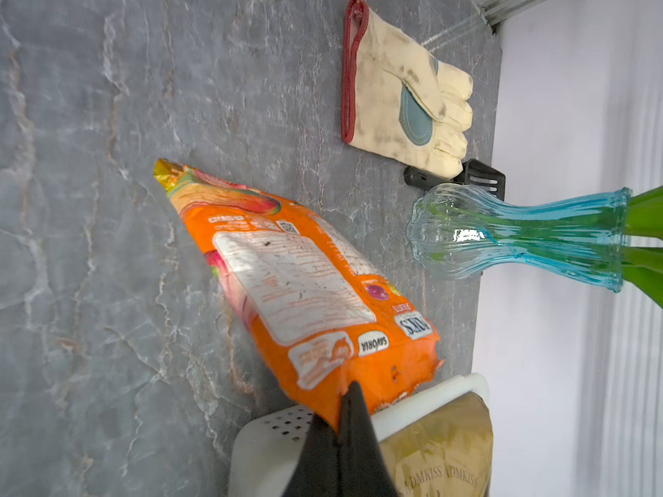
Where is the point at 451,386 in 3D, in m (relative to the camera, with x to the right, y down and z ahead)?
(0.106, 0.113, 0.247)

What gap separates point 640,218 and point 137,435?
1.256 ft

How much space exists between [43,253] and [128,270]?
0.038 metres

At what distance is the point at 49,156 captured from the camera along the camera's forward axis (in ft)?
0.487

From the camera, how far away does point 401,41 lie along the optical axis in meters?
0.301

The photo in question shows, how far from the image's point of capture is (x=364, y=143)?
277mm

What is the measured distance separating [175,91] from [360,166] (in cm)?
17.1

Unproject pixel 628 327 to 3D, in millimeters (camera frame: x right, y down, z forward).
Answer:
(408, 102, 379)

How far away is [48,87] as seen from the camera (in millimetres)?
146

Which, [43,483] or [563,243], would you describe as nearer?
[43,483]

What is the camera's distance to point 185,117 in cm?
18.6

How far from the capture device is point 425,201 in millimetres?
334

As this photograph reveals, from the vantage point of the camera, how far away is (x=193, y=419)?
0.671 feet

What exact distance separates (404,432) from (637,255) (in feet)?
0.696

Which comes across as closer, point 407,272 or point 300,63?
point 300,63

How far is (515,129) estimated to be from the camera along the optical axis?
49.2cm

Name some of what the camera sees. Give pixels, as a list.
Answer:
- orange candy bag [303,279]

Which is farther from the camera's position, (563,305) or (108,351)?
(563,305)
